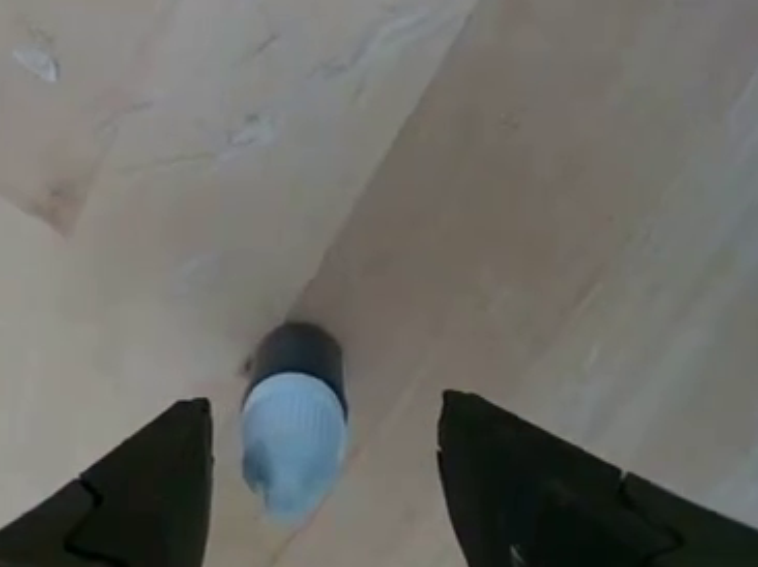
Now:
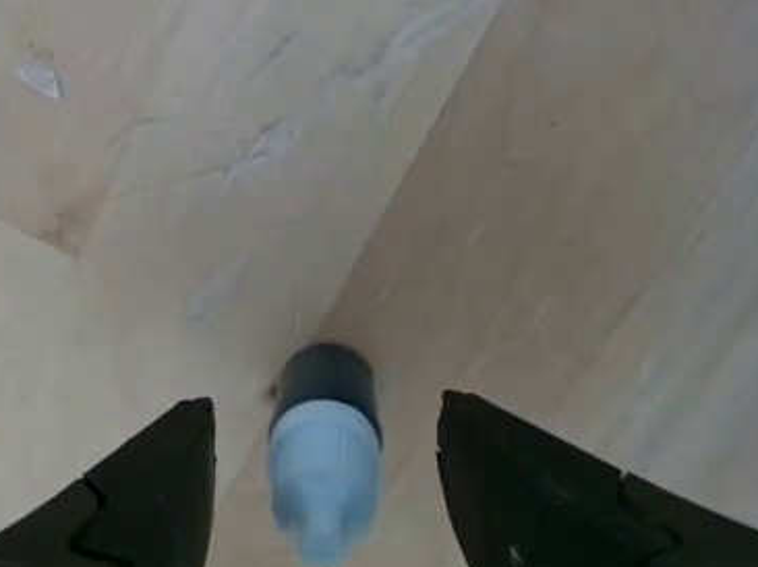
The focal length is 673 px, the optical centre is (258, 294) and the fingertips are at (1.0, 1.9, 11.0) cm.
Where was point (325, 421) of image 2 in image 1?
[295, 392]
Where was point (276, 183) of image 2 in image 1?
[257, 170]
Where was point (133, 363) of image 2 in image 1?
[117, 338]
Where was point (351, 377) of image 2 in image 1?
[320, 354]
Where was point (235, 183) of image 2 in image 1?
[219, 169]
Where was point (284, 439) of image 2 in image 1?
[256, 408]
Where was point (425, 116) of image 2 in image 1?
[398, 114]
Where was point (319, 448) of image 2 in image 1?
[288, 416]
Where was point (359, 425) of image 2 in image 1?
[326, 396]
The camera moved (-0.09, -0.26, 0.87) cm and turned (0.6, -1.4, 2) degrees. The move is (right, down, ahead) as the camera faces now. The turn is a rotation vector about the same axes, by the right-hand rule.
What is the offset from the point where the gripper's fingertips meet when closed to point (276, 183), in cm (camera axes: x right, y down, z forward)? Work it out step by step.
In image 1: (257, 170)
Lens distortion: small
Without the rotation = (257, 170) rotated by (-0.6, 1.4, -2) degrees = (269, 177)
Parallax in x = 269 - 276 = -7 px, too small to triangulate
Estimated depth ≈ 12.6 cm
Right of the camera = (x - centre x) * depth / focal length = (276 - 258) * 12.6 / 673 = 0.3 cm
Down from the camera = (y - centre y) * depth / focal length = (183 - 294) * 12.6 / 673 = -2.1 cm
From the fingertips = (right, down, depth) - fingertips = (0.3, -2.1, 12.6) - (1.0, 1.9, 11.0) = (-0.7, -4.0, 1.6) cm
Would closing now pinch that exact spot? no
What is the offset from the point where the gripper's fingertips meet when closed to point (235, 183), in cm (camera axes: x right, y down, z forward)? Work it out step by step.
In image 1: (219, 169)
Lens distortion: small
Without the rotation = (219, 169) rotated by (-0.6, 1.4, -2) degrees = (231, 178)
Parallax in y = 178 - 183 = -5 px, too small to triangulate
Estimated depth ≈ 12.7 cm
Right of the camera = (x - centre x) * depth / focal length = (235 - 258) * 12.7 / 673 = -0.4 cm
Down from the camera = (y - centre y) * depth / focal length = (183 - 294) * 12.7 / 673 = -2.1 cm
From the fingertips = (right, down, depth) - fingertips = (-0.4, -2.1, 12.7) - (1.0, 1.9, 11.0) = (-1.4, -4.0, 1.7) cm
Would closing now pinch that exact spot? no
